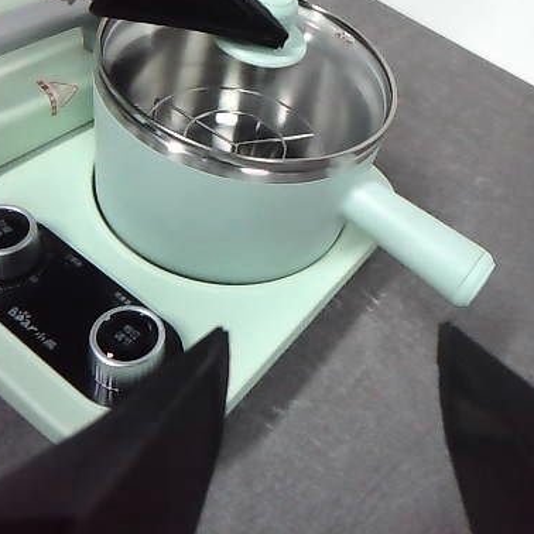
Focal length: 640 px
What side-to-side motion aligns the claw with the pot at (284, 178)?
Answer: Left: 0.023 m.
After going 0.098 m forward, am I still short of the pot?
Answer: Yes.
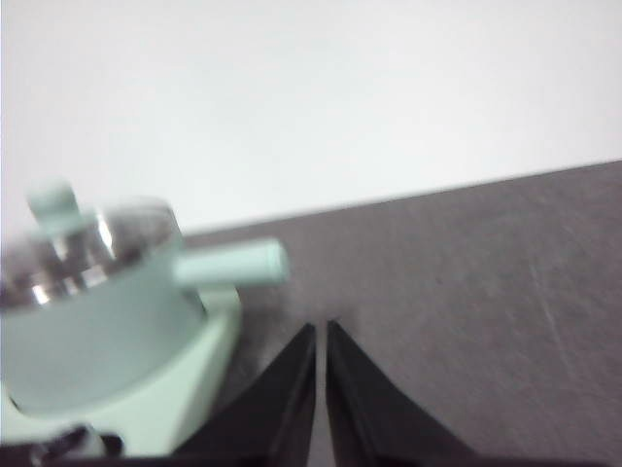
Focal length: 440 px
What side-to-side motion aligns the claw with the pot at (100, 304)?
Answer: Left: 0.142 m.
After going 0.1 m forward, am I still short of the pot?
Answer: Yes.
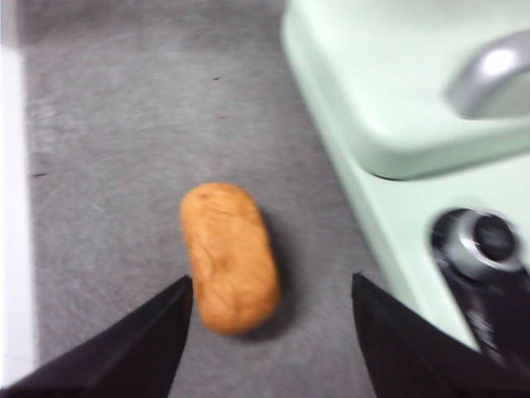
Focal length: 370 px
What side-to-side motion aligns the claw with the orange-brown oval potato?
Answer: Left: 0.020 m.
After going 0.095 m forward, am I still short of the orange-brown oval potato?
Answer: No.
